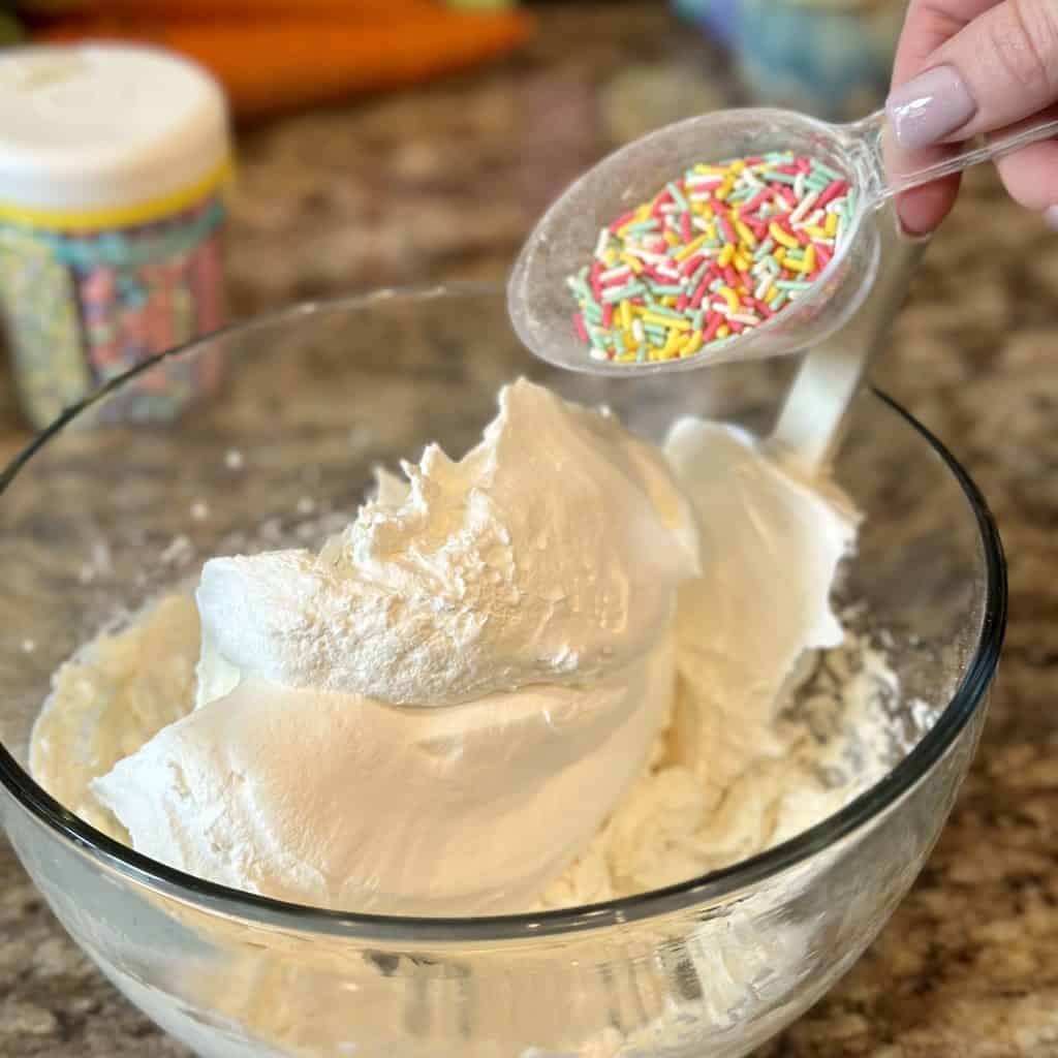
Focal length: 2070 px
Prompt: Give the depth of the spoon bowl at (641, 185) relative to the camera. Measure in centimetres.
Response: 31.4cm.

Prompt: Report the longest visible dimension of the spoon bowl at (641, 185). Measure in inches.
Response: 2.2in.

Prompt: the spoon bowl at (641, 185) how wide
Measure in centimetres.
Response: 3.6cm.

